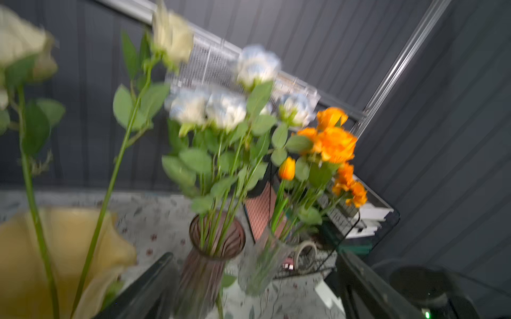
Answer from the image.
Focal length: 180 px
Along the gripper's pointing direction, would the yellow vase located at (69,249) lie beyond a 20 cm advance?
No

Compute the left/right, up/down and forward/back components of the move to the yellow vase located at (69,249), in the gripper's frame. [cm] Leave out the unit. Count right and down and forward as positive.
(-24.6, 11.8, 9.9)

